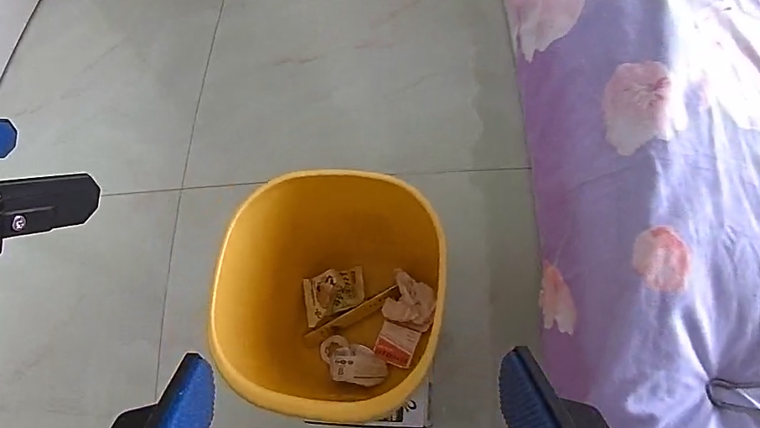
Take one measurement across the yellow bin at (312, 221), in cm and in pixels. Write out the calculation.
True size ~ 22.6 cm
Opposite edges: (312, 418), (345, 170)
Size in the image = sqrt((345 - 312)**2 + (418 - 170)**2) = 250 px
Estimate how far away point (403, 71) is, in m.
0.970
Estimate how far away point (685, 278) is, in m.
0.283
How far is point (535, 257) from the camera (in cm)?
79.2
